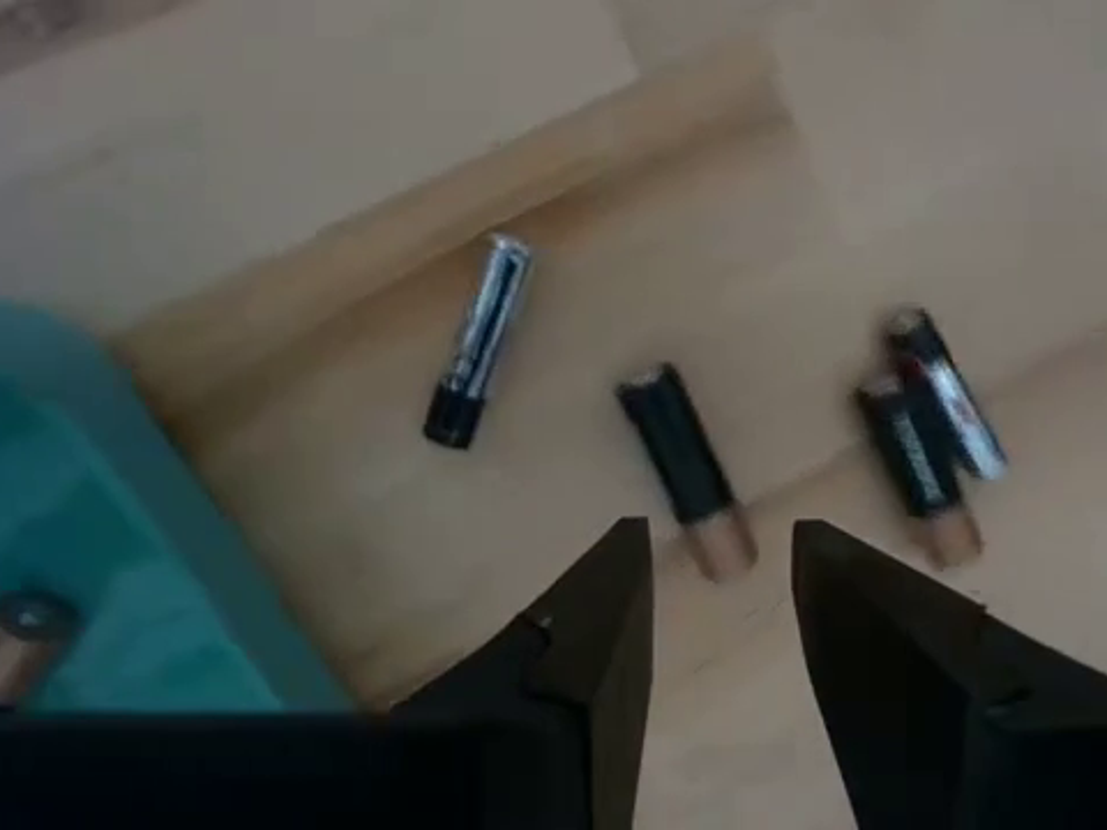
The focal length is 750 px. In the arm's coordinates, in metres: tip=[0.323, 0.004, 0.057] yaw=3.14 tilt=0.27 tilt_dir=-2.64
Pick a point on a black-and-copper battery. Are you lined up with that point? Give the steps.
Black-and-copper battery: pixel (656, 402)
Where the gripper would land: (645, 461)
Gap right in the image ≈ 0.002 m
Gap up in the image ≈ 0.013 m
Image right, in the arm's axes = (cos(yaw), sin(yaw)) = (cos(3.14), sin(3.14)) = (-1.000, 0.002)
Image up, in the arm's axes = (-sin(yaw), cos(yaw)) = (-0.002, -1.000)
Move = gap right · image right + gap up · image up = 0.002 · (-1.000, 0.002) + 0.013 · (-0.002, -1.000) = (-0.002, -0.013) m
Target = tip + move = (0.323, 0.004) + (-0.002, -0.013) = (0.321, -0.009) m
Distance to move = √((-0.002)² + (-0.013)²) = 0.013 m
Lined up (within 0.02 m)? 0.013 < 0.02, so yes
